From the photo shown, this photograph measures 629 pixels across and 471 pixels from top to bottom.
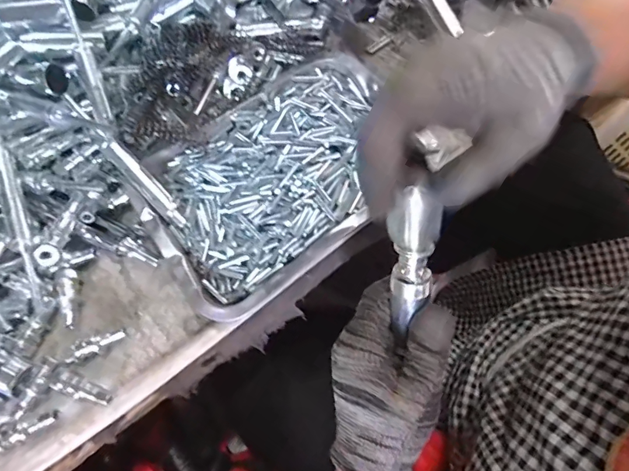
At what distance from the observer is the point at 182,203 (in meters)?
0.386

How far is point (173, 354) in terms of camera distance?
36.0cm

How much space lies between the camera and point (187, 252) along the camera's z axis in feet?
1.223

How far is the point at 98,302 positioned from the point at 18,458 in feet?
0.431

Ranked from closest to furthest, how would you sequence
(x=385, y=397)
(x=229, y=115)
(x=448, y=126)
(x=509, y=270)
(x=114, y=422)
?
(x=448, y=126)
(x=385, y=397)
(x=114, y=422)
(x=229, y=115)
(x=509, y=270)

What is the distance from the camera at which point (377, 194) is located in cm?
22.9

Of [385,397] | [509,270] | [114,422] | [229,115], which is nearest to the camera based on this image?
[385,397]

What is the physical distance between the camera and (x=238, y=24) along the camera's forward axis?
0.439 m

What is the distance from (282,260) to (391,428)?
0.546ft

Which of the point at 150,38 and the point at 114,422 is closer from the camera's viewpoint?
the point at 114,422

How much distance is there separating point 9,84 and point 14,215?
0.423ft

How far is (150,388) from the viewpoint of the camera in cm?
34.9

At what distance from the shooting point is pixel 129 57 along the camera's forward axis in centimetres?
44.0

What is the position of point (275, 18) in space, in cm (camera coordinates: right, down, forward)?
(-4.2, -23.0, 44.4)

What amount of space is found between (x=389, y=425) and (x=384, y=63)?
374 millimetres

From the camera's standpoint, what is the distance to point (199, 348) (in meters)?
0.358

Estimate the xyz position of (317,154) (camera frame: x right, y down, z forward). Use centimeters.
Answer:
(0.2, -7.5, 38.6)

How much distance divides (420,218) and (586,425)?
0.139m

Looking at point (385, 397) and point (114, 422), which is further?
point (114, 422)

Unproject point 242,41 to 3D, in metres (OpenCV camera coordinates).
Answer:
(-0.075, -0.203, 0.436)

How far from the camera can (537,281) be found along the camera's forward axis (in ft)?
1.699

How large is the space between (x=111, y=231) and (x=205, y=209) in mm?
89

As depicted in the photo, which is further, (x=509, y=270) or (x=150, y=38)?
(x=509, y=270)
